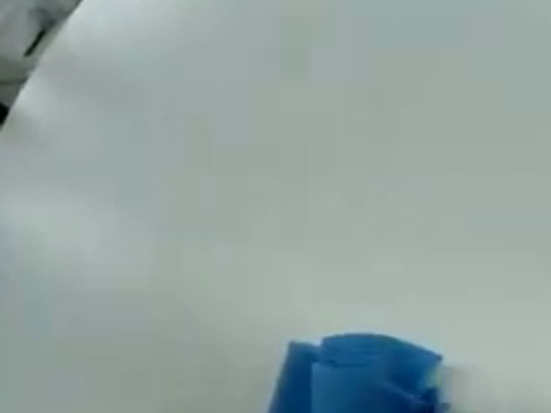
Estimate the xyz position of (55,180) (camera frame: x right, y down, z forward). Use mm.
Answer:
(-184, -29, 323)

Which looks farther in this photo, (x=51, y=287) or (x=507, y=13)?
(x=51, y=287)

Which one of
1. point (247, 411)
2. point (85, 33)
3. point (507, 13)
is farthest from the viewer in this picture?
point (85, 33)

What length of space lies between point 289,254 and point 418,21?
13.7cm

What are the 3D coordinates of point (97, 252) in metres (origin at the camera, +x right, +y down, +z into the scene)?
(-0.110, 0.024, 0.245)

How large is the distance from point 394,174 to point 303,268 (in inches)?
2.05

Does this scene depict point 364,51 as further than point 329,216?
Yes

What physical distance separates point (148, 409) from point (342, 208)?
128 mm

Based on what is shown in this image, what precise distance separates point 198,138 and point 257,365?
13.3 centimetres

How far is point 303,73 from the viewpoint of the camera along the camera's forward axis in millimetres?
217

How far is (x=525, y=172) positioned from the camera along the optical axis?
0.137m

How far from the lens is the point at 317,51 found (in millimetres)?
221

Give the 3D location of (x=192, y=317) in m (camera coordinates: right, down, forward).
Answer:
(-0.038, 0.049, 0.184)

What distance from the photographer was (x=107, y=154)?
0.944ft

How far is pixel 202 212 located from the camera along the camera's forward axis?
8.21 inches

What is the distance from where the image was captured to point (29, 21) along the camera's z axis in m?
3.770

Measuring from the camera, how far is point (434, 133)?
0.534 ft

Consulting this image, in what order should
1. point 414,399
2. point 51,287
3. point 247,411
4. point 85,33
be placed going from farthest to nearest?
point 85,33, point 51,287, point 247,411, point 414,399

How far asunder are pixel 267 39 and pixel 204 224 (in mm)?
124

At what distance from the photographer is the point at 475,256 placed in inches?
5.26

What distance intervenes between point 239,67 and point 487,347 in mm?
205

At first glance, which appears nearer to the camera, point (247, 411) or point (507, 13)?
point (247, 411)

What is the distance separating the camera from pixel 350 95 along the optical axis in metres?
0.194
